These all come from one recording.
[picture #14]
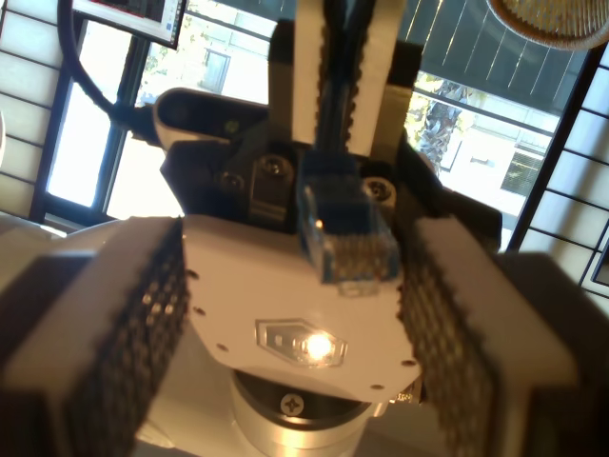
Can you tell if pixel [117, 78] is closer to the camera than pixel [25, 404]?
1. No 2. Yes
1.
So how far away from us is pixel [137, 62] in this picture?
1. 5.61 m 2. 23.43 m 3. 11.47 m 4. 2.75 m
4.
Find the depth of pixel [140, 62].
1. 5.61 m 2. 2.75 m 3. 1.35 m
2.
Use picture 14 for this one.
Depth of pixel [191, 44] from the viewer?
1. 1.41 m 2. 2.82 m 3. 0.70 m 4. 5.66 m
2.
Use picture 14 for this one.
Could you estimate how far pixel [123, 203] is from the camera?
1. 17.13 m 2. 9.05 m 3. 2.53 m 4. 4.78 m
3.
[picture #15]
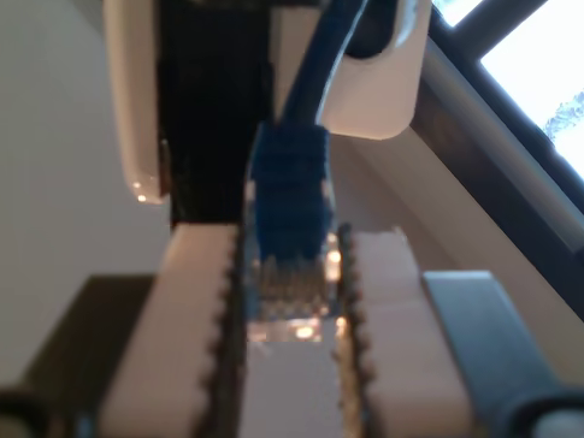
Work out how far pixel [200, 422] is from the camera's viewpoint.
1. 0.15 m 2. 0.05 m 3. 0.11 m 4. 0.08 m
4.
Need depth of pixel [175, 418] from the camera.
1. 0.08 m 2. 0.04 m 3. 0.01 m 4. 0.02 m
1.
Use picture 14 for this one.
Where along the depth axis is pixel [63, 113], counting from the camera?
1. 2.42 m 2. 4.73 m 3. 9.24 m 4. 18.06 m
1.
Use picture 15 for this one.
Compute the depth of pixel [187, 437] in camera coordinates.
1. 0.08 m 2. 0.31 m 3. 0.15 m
1.
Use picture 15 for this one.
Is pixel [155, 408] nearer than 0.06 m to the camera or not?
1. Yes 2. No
2.
